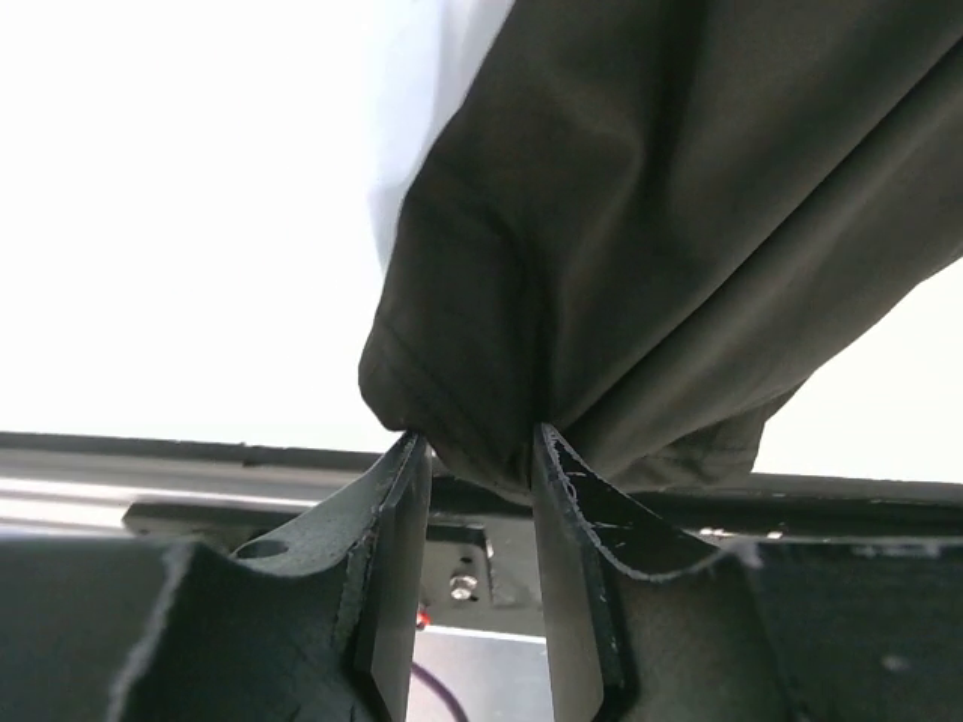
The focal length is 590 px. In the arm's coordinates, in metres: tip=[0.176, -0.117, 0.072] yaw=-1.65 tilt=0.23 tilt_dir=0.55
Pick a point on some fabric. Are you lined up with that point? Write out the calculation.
Fabric: pixel (673, 199)
Going straight down, the gripper lands at: (505, 299)
Offset right in the image ≈ 0.042 m
Offset up in the image ≈ 0.051 m
Image right, in the arm's axes = (cos(yaw), sin(yaw)) = (cos(-1.65), sin(-1.65)) = (-0.079, -0.997)
Image up, in the arm's axes = (-sin(yaw), cos(yaw)) = (0.997, -0.079)
Move = offset right × image right + offset up × image up = 0.042 × (-0.079, -0.997) + 0.051 × (0.997, -0.079) = (0.048, -0.046) m
Goal = tip + move = (0.176, -0.117) + (0.048, -0.046) = (0.224, -0.163) m
Distance to move = √(0.048² + (-0.046)²) = 0.066 m
Lined up (within 0.02 m)? 0.066 ≥ 0.02, so no
